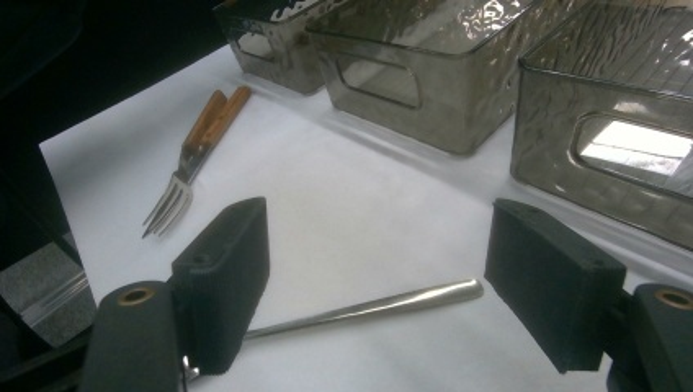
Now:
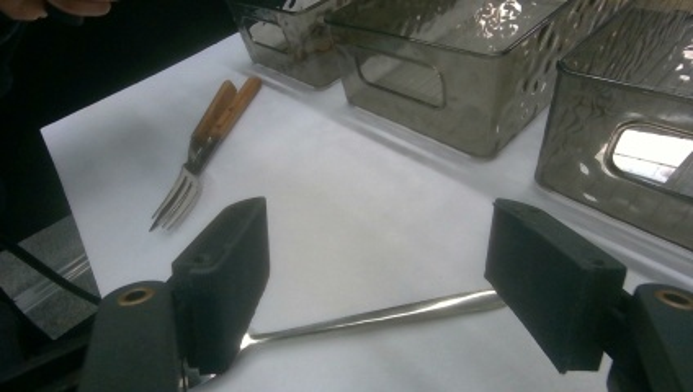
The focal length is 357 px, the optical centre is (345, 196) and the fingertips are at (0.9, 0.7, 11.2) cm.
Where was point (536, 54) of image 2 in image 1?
[506, 53]
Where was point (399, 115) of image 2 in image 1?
[381, 117]
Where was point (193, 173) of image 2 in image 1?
[184, 181]
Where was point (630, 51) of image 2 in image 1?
[599, 46]
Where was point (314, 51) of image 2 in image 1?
[299, 59]
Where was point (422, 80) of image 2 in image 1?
[404, 83]
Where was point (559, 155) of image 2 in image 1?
[533, 150]
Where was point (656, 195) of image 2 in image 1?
[624, 185]
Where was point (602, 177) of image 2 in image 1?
[573, 169]
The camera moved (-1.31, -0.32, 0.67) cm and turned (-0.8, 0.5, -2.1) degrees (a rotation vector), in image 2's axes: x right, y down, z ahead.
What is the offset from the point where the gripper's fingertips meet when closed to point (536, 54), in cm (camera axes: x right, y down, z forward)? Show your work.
Same point in image 1: (506, 53)
Lens distortion: small
With the camera's turn undone = (506, 53) rotated by (0.8, -0.5, 2.1) degrees = (508, 54)
Disparity in x = 508 - 536 = -28 px
Pixels from centre = 508 - 345 = 163 px
Depth = (focal length * move right - pixels from centre * move ahead) / disparity = (357 * (-1.31) - 163 * 0.67) / (-28) = (-467.67 - 109.21) / (-28) = -576.88 / (-28) = 20.6 cm
Right of the camera = (x - centre x) * depth / focal length = (536 - 345) * 20.6 / 357 = 11.0 cm
Down from the camera = (y - centre y) * depth / focal length = (54 - 196) * 20.6 / 357 = -8.2 cm
From the fingertips = (right, down, depth) - fingertips = (11.0, -8.2, 20.6) - (0.9, 0.7, 11.2) = (10.1, -8.9, 9.4) cm
Between the fingers? no
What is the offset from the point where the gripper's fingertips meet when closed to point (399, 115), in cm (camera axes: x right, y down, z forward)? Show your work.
Same point in image 1: (381, 117)
Lens distortion: small
With the camera's turn undone = (381, 117) rotated by (0.8, -0.5, 2.1) degrees = (381, 113)
Disparity in x = 381 - 399 = -18 px
Pixels from centre = 381 - 345 = 36 px
Depth = (focal length * move right - pixels from centre * move ahead) / disparity = (357 * (-1.31) - 36 * 0.67) / (-18) = (-467.67 - 24.12) / (-18) = -491.79 / (-18) = 27.3 cm
Right of the camera = (x - centre x) * depth / focal length = (399 - 345) * 27.3 / 357 = 4.1 cm
Down from the camera = (y - centre y) * depth / focal length = (115 - 196) * 27.3 / 357 = -6.2 cm
From the fingertips = (right, down, depth) - fingertips = (4.1, -6.2, 27.3) - (0.9, 0.7, 11.2) = (3.2, -6.9, 16.1) cm
Between the fingers? no
